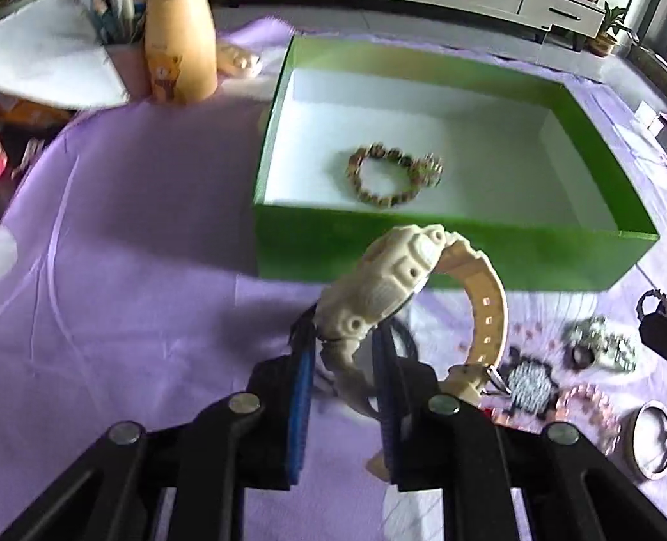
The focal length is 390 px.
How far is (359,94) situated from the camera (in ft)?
1.130

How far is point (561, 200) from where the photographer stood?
1.044ft

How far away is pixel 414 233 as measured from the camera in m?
0.111

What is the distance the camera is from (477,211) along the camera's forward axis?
0.978 feet

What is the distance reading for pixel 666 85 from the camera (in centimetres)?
170.4

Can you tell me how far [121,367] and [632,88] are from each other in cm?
265.4

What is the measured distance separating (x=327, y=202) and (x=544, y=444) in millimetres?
244

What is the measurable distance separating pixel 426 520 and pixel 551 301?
17.8cm

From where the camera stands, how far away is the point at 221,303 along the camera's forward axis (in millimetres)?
234

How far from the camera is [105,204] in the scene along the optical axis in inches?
10.37

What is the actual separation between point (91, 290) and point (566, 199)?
40.0 centimetres

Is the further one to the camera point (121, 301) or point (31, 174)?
point (31, 174)

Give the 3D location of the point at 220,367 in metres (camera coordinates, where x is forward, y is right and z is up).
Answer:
(0.212, -0.064, -0.056)

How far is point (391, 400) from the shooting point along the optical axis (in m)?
0.084

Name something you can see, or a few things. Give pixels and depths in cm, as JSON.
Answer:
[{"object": "cream wristwatch", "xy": [393, 290], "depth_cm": 10.3}, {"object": "purple-clothed bench", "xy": [117, 271], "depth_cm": 23.5}]

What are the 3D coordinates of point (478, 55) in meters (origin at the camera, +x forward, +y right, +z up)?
(0.479, 0.210, 0.308)

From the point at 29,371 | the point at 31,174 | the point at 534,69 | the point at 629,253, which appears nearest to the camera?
the point at 29,371

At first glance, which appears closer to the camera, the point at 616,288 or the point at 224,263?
the point at 224,263
